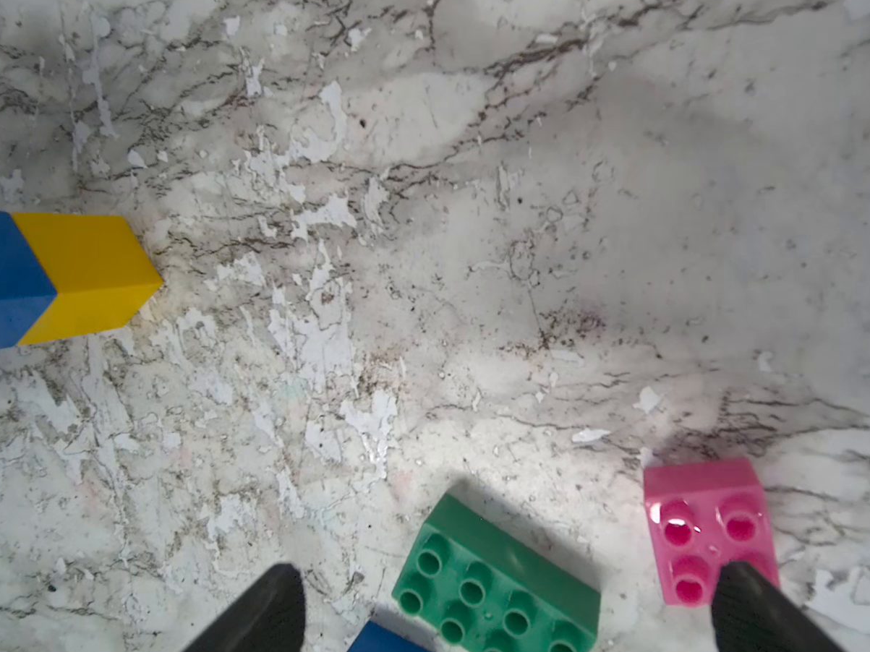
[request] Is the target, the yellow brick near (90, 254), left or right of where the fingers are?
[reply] left
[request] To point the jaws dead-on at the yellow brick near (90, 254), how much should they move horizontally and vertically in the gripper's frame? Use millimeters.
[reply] Go 151 mm to the left and 28 mm up.
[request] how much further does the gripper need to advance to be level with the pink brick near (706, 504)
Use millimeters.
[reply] I'd say 36 mm.
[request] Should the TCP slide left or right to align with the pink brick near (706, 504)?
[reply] Going by the photo, right.
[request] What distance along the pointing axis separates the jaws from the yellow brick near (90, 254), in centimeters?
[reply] I'd say 10.6 cm.
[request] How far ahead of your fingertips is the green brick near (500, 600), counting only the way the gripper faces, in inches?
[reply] Something like 1.6 in.
